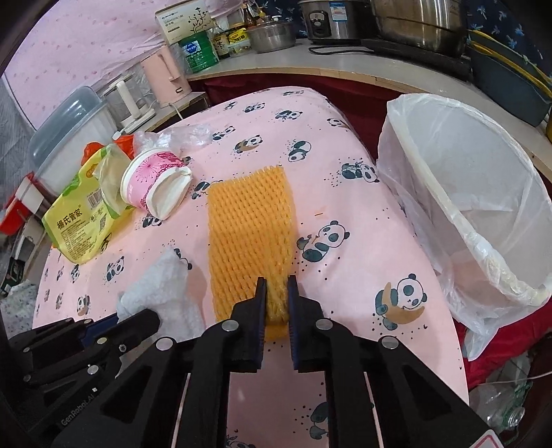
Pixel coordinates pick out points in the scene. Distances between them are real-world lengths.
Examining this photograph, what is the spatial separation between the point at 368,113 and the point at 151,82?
0.779 m

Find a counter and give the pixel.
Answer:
(345, 62)

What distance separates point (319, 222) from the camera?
0.154 m

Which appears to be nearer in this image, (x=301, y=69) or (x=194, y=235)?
(x=194, y=235)

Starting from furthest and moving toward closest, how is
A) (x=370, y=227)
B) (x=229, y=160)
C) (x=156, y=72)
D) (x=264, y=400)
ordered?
(x=156, y=72)
(x=229, y=160)
(x=370, y=227)
(x=264, y=400)

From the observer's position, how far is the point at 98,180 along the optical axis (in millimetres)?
197

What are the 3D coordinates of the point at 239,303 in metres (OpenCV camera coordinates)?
(-0.018, 0.034, 0.097)

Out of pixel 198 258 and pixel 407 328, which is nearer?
pixel 407 328

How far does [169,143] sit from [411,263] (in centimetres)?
30.0

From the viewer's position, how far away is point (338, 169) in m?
0.180

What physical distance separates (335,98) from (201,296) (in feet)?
1.424

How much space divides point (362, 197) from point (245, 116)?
0.236 meters

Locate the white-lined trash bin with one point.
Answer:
(466, 207)

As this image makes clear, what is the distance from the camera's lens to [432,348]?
0.086 m

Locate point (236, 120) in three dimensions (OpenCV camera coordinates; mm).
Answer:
(-63, -171, 294)

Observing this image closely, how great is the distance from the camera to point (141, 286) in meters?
0.121

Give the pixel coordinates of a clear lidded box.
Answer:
[66,138]

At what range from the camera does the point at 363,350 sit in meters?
0.069

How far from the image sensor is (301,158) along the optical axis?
7.96 inches

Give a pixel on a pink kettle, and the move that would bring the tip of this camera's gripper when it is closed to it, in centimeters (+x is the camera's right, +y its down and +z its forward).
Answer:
(166, 74), offset (-41.2, -61.7, 41.8)

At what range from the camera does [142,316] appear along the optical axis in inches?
4.37

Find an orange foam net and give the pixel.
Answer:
[250, 224]
